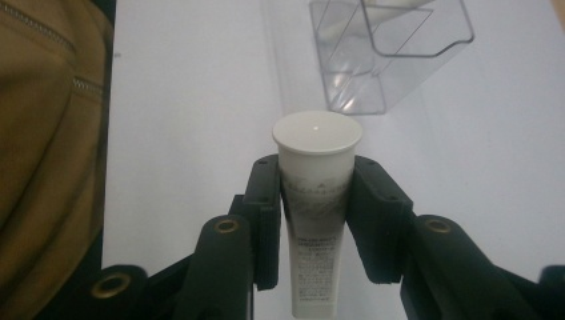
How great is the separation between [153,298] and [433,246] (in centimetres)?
6.0

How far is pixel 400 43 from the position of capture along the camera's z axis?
0.236 m

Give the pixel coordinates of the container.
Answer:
(387, 54)

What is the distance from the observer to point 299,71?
264mm

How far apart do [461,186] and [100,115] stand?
33.3cm

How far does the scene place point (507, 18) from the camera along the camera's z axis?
345mm

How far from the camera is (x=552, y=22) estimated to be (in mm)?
360

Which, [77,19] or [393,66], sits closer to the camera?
[393,66]

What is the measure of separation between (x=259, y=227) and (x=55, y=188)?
0.762 ft

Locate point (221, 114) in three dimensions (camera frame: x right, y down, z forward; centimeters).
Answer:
(-4.9, -3.7, 23.7)

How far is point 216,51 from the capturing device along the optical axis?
252 millimetres

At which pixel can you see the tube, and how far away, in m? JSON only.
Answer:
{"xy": [313, 254], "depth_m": 0.104}

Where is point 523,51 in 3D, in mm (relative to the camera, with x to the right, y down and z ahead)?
(280, -126, 334)

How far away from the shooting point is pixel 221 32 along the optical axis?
25.8cm

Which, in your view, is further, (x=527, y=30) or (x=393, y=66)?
(x=527, y=30)

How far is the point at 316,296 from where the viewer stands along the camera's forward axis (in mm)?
127

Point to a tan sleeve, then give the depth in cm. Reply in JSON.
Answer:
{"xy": [45, 134], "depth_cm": 21.1}

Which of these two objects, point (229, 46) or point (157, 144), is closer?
point (157, 144)

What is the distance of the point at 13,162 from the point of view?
7.62 inches

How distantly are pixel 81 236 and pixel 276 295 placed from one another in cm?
18.0
